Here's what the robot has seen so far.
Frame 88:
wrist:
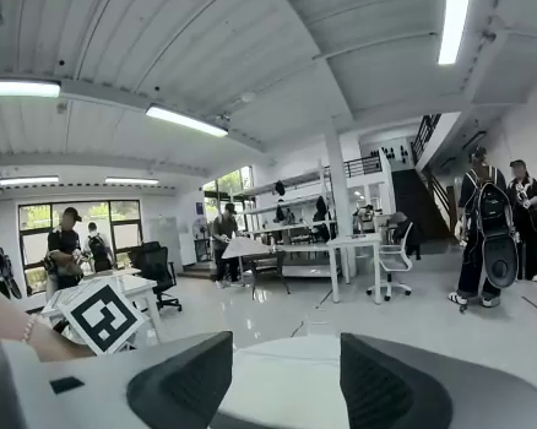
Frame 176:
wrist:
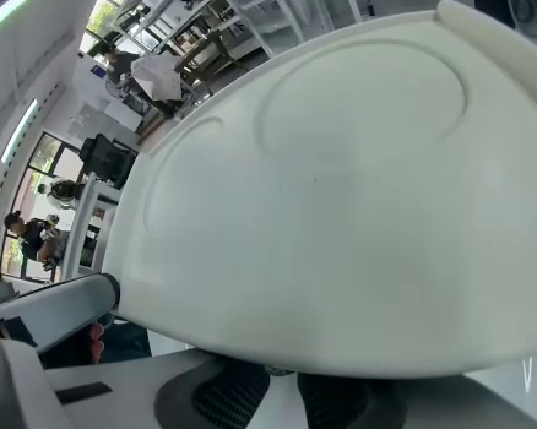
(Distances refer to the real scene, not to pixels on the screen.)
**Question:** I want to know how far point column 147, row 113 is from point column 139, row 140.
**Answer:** Looks like 0.71 m.

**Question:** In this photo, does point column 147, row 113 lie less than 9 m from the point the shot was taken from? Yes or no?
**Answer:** Yes

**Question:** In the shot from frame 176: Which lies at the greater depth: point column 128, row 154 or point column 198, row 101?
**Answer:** My answer is point column 198, row 101.

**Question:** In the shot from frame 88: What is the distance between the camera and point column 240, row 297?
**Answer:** Depth: 2.66 m.

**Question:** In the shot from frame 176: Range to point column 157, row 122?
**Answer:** The camera is 3.53 m from point column 157, row 122.

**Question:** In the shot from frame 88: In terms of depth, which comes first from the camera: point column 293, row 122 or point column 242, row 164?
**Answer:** Point column 293, row 122 sits closer.

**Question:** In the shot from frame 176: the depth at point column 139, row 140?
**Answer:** About 4.11 m.

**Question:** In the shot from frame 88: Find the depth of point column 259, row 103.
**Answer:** 2.61 m from the camera.

